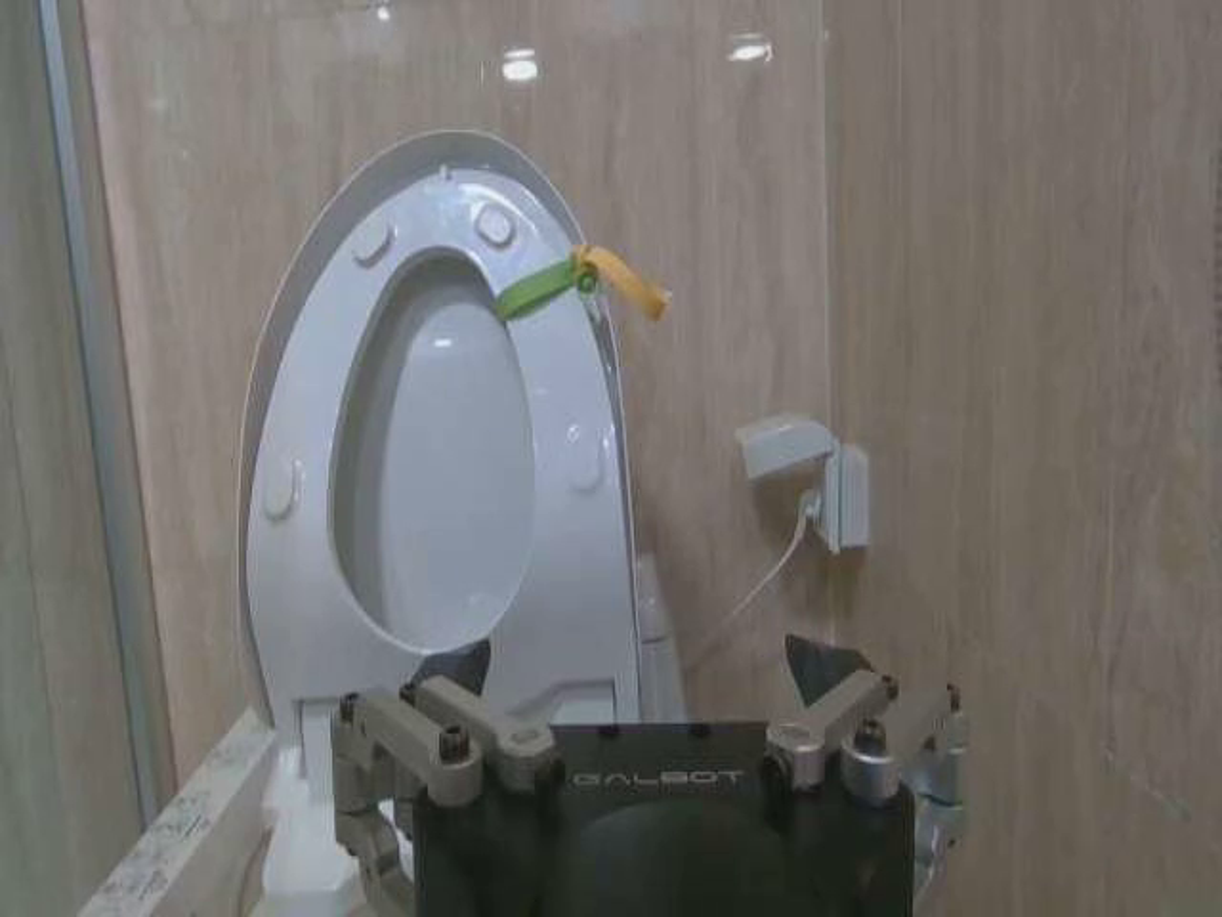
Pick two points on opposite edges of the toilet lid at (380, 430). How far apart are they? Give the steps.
True span ≈ 36.9 cm
Opposite edges: (244, 437), (619, 420)
Span in the image = √((619 − 244)² + (437 − 420)²) = 375 px
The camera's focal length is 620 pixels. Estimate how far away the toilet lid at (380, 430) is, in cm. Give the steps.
Depth = focal length × true span ÷ span in the image = 620 × 36.9 ÷ 375 = 61.0 cm
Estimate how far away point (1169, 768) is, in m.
0.350
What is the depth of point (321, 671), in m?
0.597
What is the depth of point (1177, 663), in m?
0.341
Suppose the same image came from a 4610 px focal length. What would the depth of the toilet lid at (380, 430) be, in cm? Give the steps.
Depth = focal length × true span ÷ span in the image = 4610 × 36.9 ÷ 375 = 453.6 cm
